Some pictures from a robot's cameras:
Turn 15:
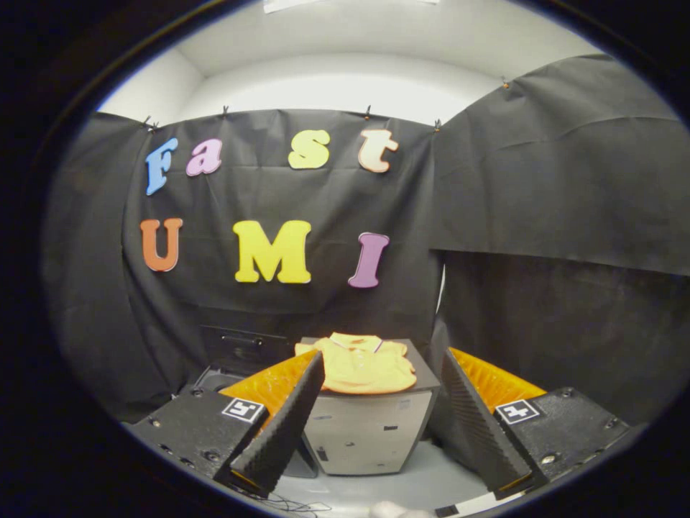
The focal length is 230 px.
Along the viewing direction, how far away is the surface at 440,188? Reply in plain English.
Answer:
The distance from the camera to the surface at 440,188 is 98.4 centimeters.
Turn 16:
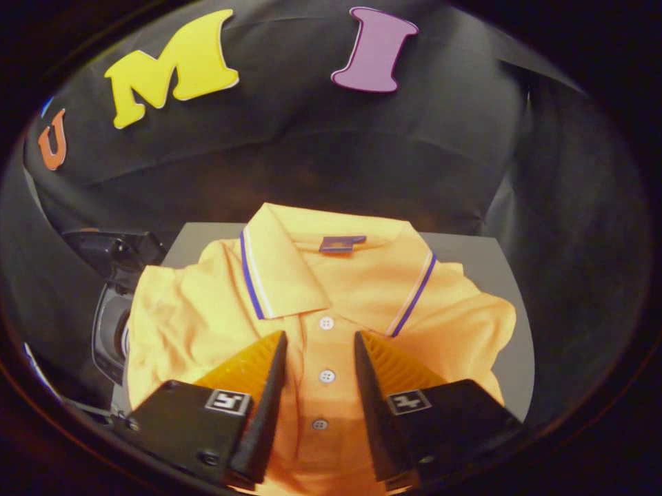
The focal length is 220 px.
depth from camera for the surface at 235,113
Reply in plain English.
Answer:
The scene depth at the surface at 235,113 is 36.8 centimeters.
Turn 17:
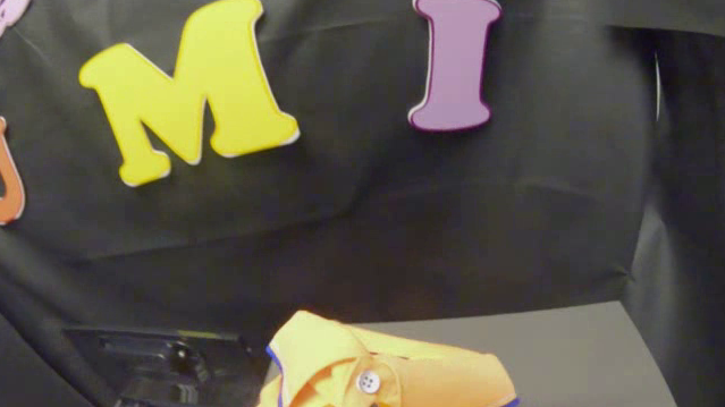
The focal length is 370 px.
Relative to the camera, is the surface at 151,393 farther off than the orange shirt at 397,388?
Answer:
Yes
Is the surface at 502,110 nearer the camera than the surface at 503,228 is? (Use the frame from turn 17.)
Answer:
Yes
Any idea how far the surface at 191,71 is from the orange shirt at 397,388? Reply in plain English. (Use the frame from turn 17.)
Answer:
The segment joining the surface at 191,71 and the orange shirt at 397,388 has a length of 61.4 centimeters.
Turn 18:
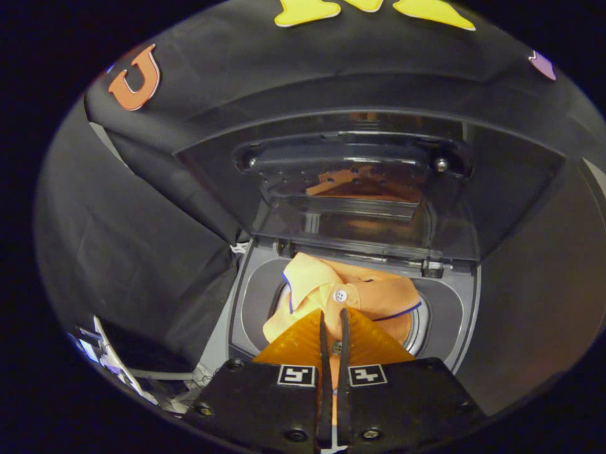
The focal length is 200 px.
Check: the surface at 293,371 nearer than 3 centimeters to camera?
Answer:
No
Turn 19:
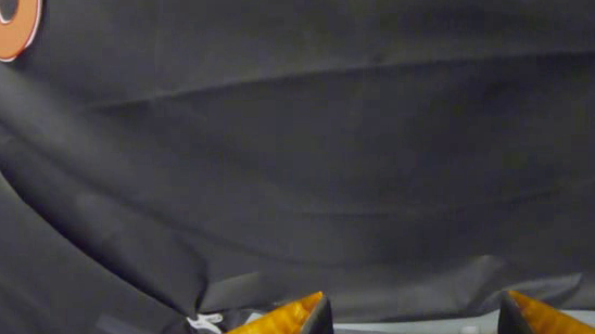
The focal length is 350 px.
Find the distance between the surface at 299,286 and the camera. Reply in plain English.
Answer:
The scene depth at the surface at 299,286 is 88.6 centimeters.
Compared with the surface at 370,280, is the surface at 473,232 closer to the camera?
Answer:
Yes
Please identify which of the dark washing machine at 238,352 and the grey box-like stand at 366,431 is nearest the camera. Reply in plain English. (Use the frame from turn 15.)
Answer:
Comparing the dark washing machine at 238,352 with the grey box-like stand at 366,431, the nearer to the camera is the grey box-like stand.
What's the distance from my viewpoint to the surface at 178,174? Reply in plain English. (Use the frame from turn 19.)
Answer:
Measured from the camera, the surface at 178,174 is 57.2 centimeters away.
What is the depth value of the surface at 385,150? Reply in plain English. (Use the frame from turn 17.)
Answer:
The distance from the camera to the surface at 385,150 is 61.6 centimeters.
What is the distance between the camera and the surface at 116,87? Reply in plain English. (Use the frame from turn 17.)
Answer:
From the lens, the surface at 116,87 is about 53.0 centimeters away.
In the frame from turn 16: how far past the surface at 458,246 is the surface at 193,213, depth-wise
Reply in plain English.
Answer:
Measured from the camera, the surface at 193,213 sits behind the surface at 458,246 by 37.9 centimeters.
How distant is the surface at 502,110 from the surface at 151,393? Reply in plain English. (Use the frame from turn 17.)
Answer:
From the surface at 151,393 to the surface at 502,110 it is 81.0 centimeters.
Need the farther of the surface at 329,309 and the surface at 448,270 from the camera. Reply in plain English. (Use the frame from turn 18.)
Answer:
Of the surface at 329,309 and the surface at 448,270, the more remote from the camera is the surface at 448,270.
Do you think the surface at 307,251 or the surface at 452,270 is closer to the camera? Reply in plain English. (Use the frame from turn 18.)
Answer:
Of the surface at 307,251 and the surface at 452,270, nearest the camera position is the surface at 452,270.
